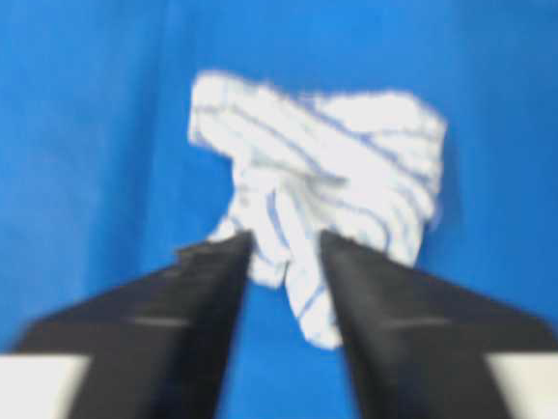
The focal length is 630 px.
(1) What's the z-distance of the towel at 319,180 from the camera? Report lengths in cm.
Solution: The z-distance from the camera to the towel at 319,180 is 34.1cm.
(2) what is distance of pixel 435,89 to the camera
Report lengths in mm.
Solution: The z-distance from the camera to pixel 435,89 is 394mm.
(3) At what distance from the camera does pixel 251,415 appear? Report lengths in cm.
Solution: The range from the camera to pixel 251,415 is 30.9cm.
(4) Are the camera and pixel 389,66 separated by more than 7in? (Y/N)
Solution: Y.
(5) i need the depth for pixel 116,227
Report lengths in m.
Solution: The range from the camera to pixel 116,227 is 0.353m.
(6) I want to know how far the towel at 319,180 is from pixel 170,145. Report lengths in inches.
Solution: In the real scene, the towel at 319,180 and pixel 170,145 are separated by 3.8in, point to point.
